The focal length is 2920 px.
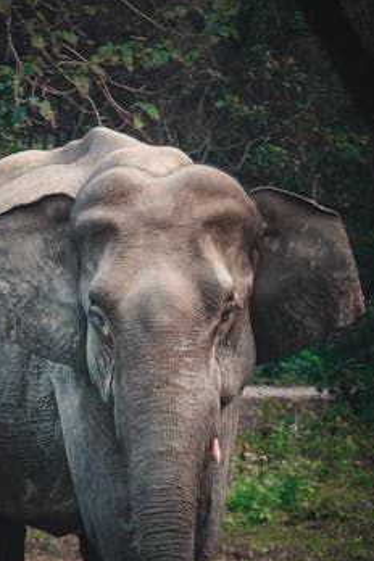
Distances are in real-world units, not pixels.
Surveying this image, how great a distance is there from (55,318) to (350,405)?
66.7ft

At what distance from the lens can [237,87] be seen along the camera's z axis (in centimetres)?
5168

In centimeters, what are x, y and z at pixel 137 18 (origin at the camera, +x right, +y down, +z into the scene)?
(-74, -392, 4367)

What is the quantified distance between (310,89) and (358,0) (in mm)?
8615

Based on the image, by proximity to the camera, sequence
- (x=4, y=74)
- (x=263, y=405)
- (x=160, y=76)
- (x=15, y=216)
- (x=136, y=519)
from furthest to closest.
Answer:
1. (x=160, y=76)
2. (x=4, y=74)
3. (x=263, y=405)
4. (x=15, y=216)
5. (x=136, y=519)

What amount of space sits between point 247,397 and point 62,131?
9.47m

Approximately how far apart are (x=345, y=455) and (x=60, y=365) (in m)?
14.7

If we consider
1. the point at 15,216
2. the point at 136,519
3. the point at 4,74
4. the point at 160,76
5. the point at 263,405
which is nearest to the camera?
the point at 136,519

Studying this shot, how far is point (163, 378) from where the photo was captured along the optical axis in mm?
9930

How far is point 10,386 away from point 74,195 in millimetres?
1223

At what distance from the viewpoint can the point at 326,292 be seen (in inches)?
476

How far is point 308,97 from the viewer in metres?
48.6

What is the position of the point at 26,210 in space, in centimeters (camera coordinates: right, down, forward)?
(-64, -28, 1171)

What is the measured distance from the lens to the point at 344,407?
31.3 m

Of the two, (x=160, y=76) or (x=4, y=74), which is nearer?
(x=4, y=74)

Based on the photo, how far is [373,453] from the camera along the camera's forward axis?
25801mm

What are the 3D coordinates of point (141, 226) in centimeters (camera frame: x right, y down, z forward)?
(-17, -20, 1063)

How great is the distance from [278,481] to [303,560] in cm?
544

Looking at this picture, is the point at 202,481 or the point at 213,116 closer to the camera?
the point at 202,481

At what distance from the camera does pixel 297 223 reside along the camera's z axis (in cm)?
1214

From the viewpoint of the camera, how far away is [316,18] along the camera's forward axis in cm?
3083

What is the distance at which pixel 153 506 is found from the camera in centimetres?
972
